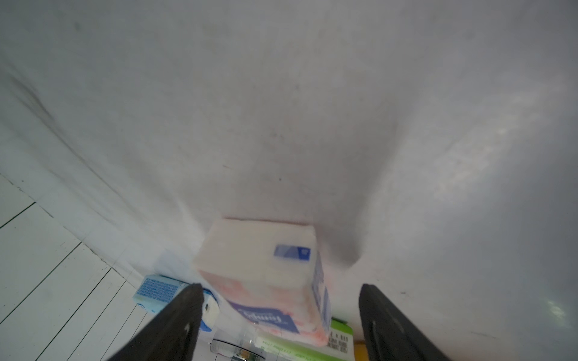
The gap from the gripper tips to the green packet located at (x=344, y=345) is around 97 mm.
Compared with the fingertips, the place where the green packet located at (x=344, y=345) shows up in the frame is lower.
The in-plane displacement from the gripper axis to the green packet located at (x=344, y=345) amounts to 46 mm to the right and 83 mm down.
